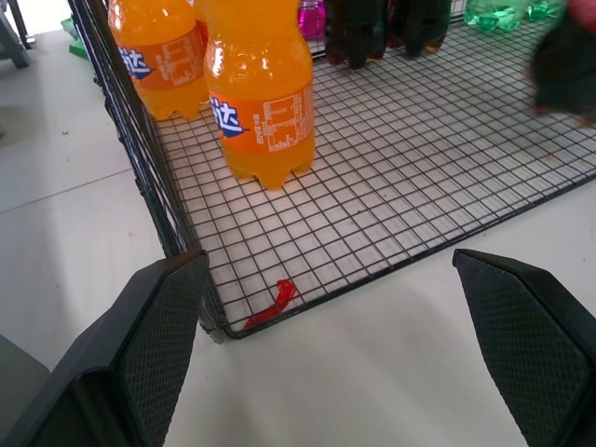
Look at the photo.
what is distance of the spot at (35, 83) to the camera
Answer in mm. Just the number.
375
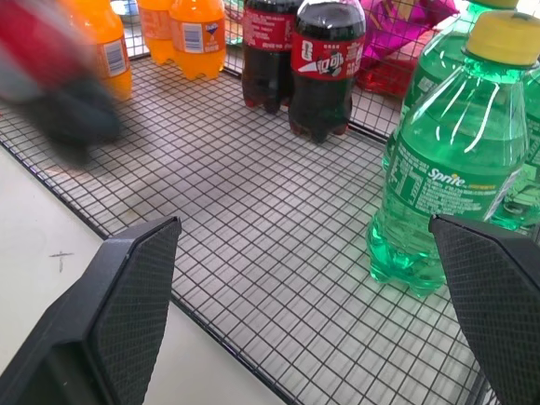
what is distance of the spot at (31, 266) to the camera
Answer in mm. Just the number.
237
